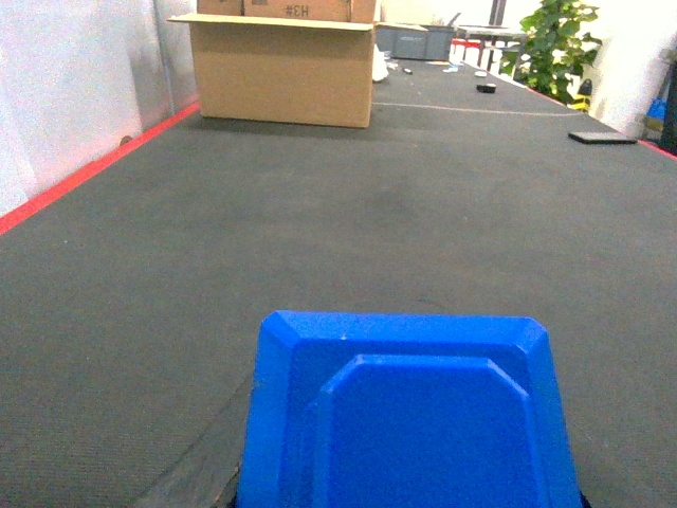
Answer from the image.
In this photo, of the spot at 616,367 and the spot at 321,215, the one closer to the camera is the spot at 616,367.
In this photo, of the spot at 208,345 and the spot at 449,367, the one closer to the camera is the spot at 449,367.
In this photo, of the spot at 614,261 and the spot at 642,300, the one closer to the camera is the spot at 642,300.
